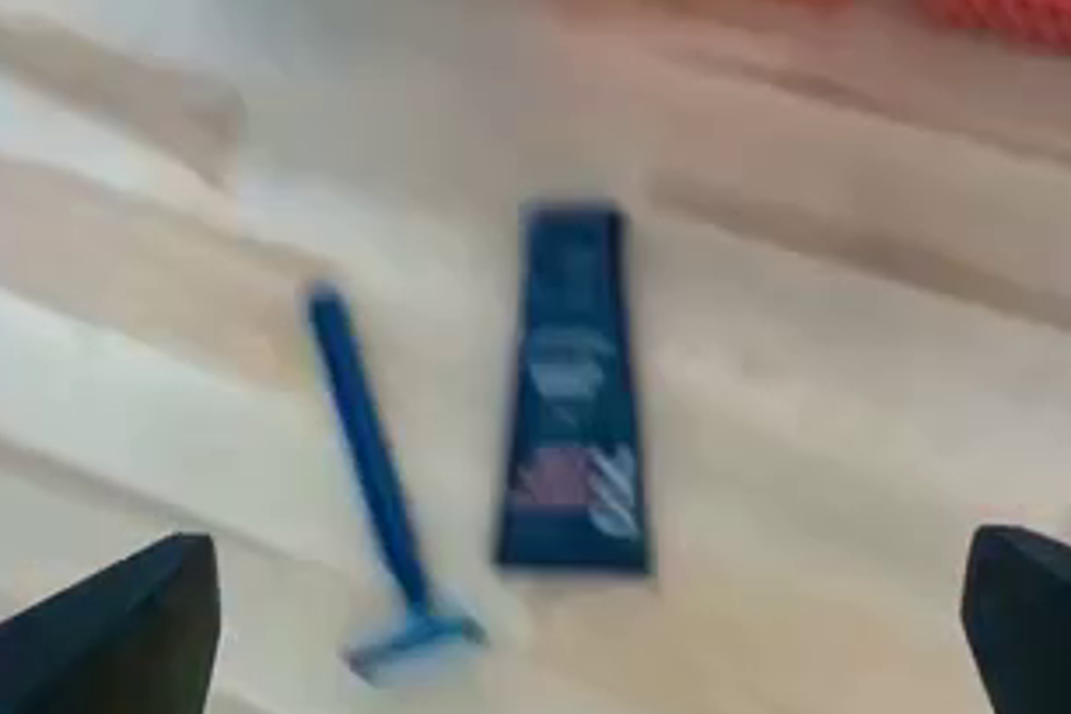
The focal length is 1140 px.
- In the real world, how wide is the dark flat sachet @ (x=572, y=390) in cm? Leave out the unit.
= 3.4
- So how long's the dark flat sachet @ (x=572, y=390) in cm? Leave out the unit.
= 10.1
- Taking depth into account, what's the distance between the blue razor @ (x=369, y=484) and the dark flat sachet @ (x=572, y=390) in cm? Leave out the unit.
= 6.9
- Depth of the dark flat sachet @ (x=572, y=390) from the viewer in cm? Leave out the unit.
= 31.0
